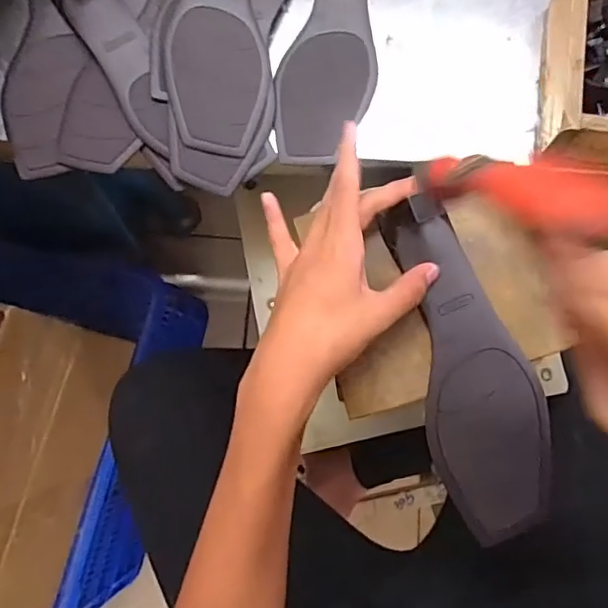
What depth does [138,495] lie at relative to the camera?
615 mm

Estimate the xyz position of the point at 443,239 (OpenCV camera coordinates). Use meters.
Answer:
(0.101, -0.047, 0.378)

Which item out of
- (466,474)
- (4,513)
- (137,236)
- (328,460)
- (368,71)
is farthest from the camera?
(137,236)

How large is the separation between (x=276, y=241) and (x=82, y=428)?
1.834 ft

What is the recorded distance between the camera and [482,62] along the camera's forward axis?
17.68 inches

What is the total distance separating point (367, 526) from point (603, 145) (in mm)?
703

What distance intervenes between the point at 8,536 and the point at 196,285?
0.63m

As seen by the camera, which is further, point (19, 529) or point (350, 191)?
point (19, 529)

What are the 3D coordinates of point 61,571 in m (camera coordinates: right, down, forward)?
(-0.345, 0.384, 0.877)

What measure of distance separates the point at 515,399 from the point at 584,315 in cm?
15.8

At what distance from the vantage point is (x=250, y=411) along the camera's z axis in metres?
0.34

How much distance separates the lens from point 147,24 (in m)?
0.45

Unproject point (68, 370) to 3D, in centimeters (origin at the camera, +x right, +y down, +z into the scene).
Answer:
(-29.5, 8.0, 74.6)

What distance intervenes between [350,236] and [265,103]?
0.550ft

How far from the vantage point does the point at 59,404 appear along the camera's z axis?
0.75 metres

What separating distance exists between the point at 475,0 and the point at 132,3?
0.30 meters

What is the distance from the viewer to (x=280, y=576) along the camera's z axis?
1.183 feet

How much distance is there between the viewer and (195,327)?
1234mm

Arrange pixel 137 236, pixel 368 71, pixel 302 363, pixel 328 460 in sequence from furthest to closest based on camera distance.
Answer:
pixel 137 236 > pixel 328 460 > pixel 368 71 > pixel 302 363

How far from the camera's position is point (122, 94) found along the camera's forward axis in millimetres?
449

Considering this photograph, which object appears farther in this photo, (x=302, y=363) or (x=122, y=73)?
(x=122, y=73)

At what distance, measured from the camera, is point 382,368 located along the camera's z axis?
382 mm

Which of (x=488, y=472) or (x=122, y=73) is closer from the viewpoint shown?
(x=488, y=472)
